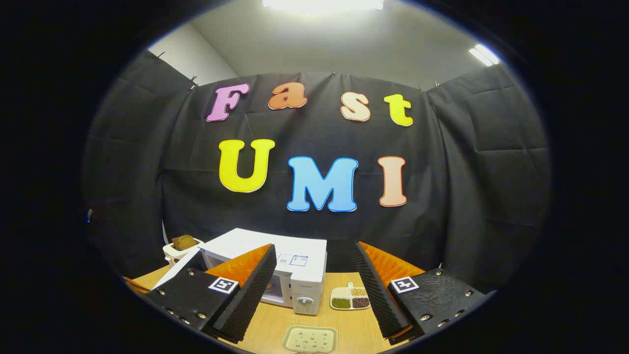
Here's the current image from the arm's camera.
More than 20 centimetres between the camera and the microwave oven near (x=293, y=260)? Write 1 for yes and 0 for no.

1

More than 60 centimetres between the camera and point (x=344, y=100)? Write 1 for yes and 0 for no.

1

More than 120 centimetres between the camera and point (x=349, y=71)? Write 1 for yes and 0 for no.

1

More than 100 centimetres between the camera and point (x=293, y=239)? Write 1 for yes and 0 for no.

0

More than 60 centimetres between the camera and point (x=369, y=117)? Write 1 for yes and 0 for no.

1

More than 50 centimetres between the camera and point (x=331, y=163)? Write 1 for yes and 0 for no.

1

